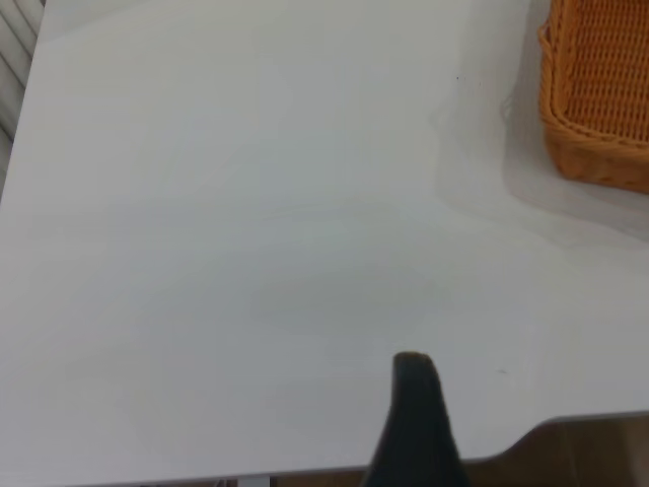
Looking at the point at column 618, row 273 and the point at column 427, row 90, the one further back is the point at column 427, row 90.
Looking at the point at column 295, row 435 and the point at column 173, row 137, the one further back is the point at column 173, row 137.
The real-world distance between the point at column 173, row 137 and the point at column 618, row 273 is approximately 41 cm.
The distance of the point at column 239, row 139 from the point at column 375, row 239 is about 17 cm.
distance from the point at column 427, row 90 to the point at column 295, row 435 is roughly 35 cm
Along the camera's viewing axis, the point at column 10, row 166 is 59 cm out.
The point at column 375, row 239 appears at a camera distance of 53 cm.
